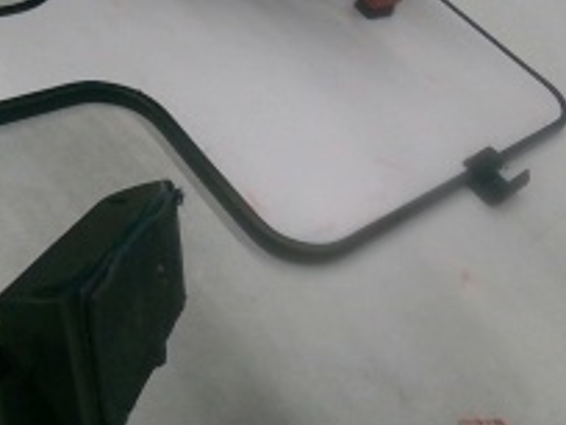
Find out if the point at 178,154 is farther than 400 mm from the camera no
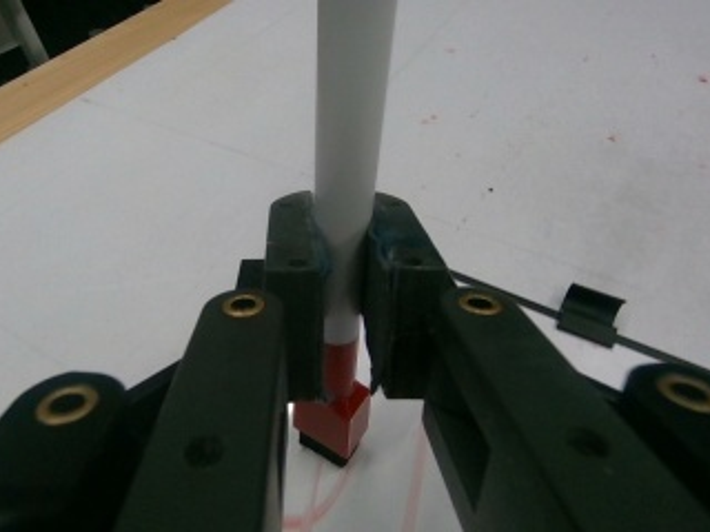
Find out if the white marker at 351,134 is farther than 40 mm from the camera yes
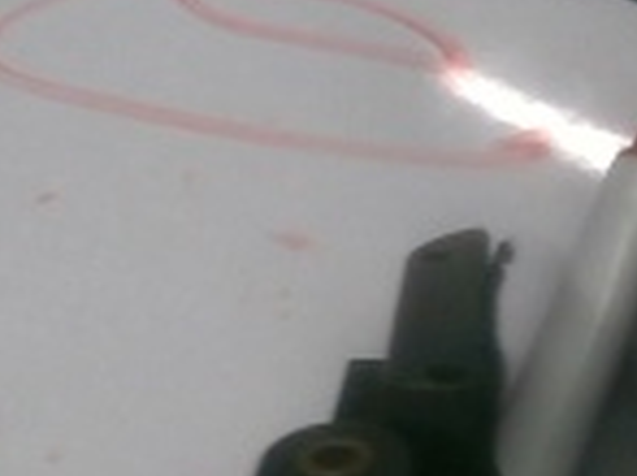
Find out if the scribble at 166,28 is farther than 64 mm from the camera yes
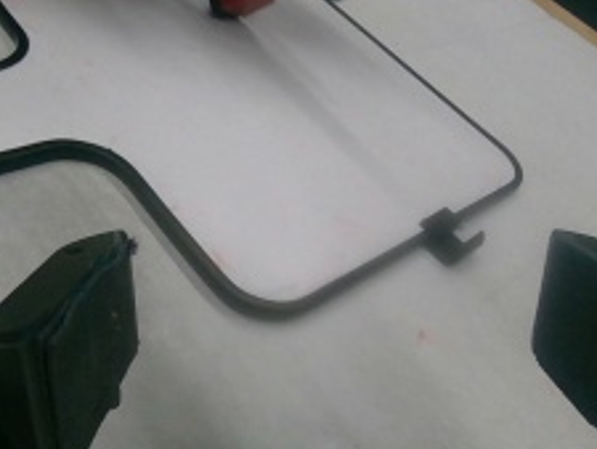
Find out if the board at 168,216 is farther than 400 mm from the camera no
